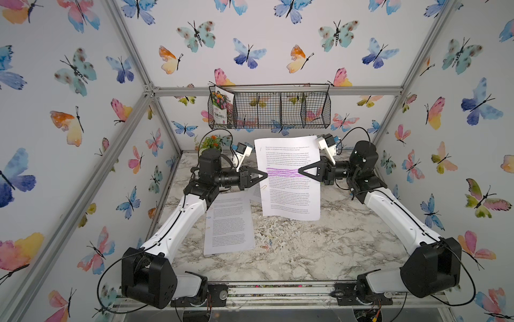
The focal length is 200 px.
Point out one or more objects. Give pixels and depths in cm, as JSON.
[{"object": "colourful seed packet booklet", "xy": [220, 103], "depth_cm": 91.6}, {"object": "black wire basket", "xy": [252, 106], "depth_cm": 99.4}]
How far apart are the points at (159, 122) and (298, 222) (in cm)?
87.5
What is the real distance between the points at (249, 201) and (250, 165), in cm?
24.0
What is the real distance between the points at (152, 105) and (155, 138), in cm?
15.8
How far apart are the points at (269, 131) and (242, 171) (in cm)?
59.1
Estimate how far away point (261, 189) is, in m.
0.717
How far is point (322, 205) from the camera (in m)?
0.999
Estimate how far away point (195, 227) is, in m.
0.926
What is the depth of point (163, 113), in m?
1.040
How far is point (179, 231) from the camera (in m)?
0.467
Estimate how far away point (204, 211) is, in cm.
56.0
